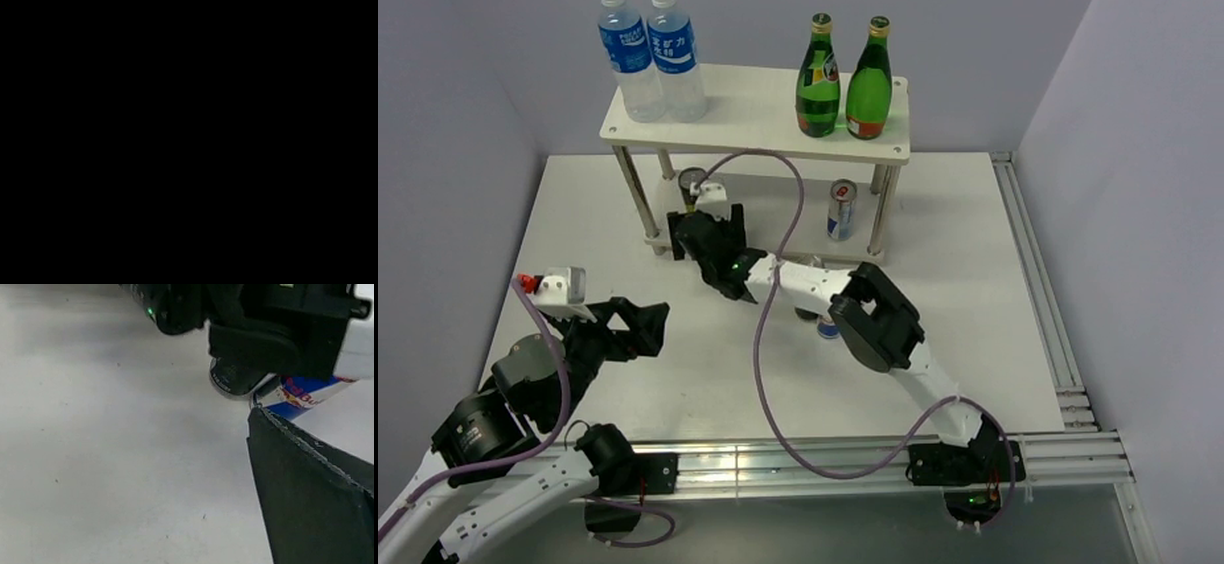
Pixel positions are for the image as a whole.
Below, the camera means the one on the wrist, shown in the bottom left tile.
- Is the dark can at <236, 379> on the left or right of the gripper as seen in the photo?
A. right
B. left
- A
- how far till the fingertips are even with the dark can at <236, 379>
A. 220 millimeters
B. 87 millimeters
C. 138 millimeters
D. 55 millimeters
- A
